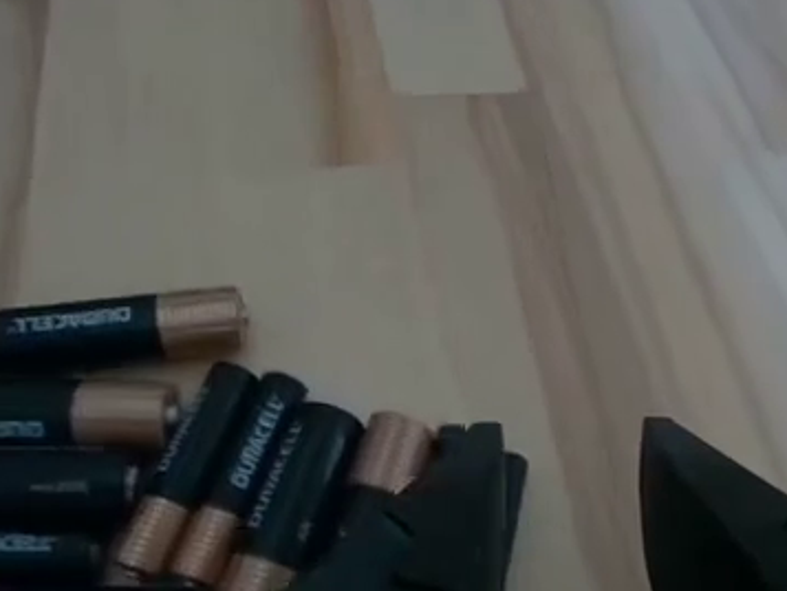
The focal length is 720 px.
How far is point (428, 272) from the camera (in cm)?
17.8
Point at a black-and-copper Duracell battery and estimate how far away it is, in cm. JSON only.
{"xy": [73, 336], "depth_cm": 14.5}
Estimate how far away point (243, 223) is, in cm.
17.7
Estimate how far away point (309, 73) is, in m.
0.21
